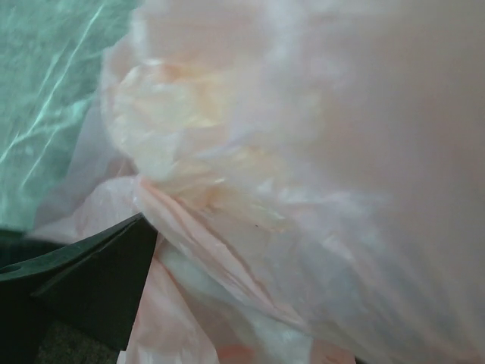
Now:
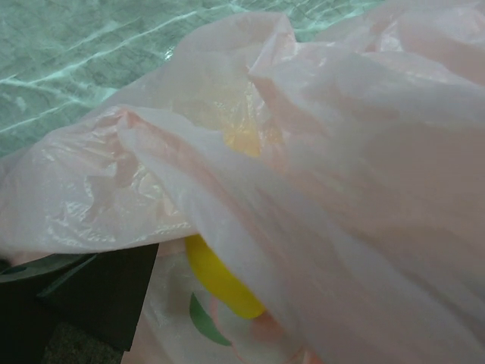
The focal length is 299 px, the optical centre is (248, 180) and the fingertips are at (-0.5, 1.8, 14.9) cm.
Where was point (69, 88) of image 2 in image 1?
[50, 120]
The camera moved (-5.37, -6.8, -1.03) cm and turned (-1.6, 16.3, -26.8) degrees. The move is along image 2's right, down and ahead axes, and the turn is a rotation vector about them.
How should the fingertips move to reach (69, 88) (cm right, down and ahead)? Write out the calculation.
In image 1: (50, 120)
Lens distortion: small
Without the rotation = (50, 120) rotated by (1.6, -16.3, 26.8) degrees = (-34, -34)
Parallax in y = -34 - 88 = -122 px
Pixels from centre = -34 - 180 = -214 px
Depth = (focal length × move down - pixels from centre × move ahead) / parallax = (299 × (-6.8) - (-214) × (-1.03)) / (-122) = (-2033.2 - 220.42) / (-122) = -2253.62 / (-122) = 18.5 cm
Right of the camera ≈ -11.3 cm
Down from the camera ≈ -5.7 cm
Offset = (right, down, depth) - fingertips = (-11.3, -5.7, 18.5) - (-0.5, 1.8, 14.9) = (-10.8, -7.5, 3.6) cm
Between the fingers? no
